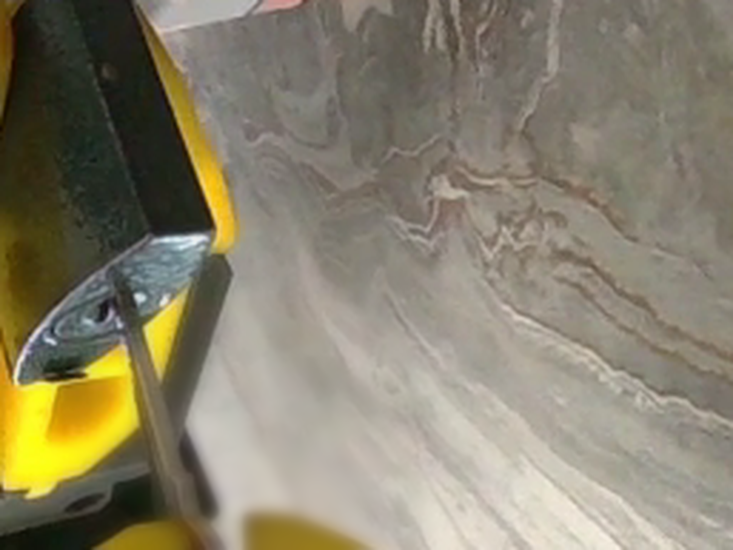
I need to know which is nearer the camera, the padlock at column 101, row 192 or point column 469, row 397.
The padlock at column 101, row 192 is nearer.
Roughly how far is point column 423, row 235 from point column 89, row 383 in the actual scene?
My estimate is 5.7 centimetres.
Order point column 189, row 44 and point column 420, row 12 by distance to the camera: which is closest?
Point column 420, row 12 is nearer.
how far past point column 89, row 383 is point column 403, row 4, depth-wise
Point column 403, row 4 sits 2.2 centimetres further back.
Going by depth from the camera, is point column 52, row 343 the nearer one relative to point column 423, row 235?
yes
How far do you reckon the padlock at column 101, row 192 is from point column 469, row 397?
Somewhere around 8.4 centimetres.
